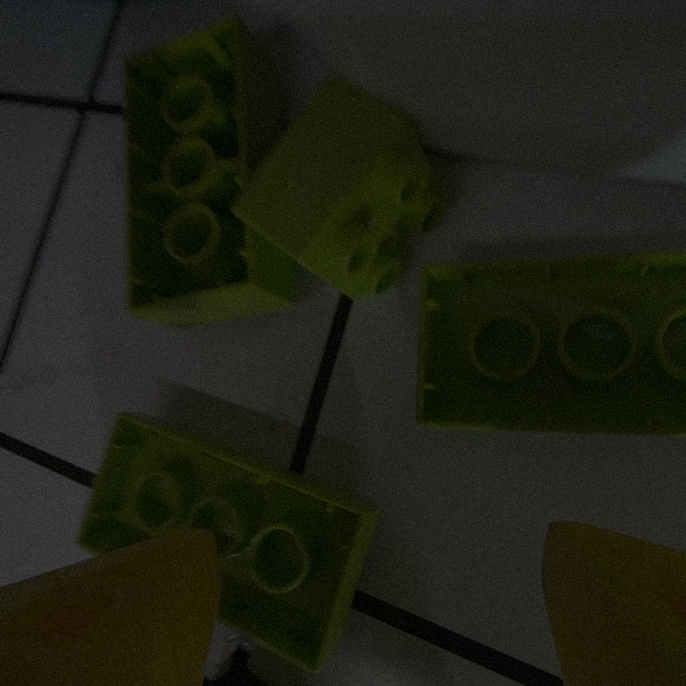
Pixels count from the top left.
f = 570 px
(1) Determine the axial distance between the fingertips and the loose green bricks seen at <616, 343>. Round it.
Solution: around 2cm
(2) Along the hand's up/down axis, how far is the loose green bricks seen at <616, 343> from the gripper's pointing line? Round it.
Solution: up 3cm
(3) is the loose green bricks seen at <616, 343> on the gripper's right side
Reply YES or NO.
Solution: YES
